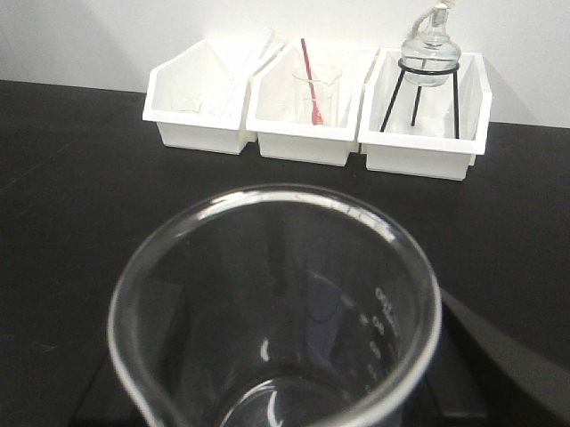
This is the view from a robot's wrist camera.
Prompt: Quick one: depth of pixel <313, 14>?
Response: 73.3 cm, roughly.

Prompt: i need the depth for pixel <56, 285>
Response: I'd say 45.2 cm.

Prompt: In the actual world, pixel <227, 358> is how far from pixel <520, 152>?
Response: It comes to 65.2 cm.

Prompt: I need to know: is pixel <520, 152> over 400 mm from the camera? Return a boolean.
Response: True

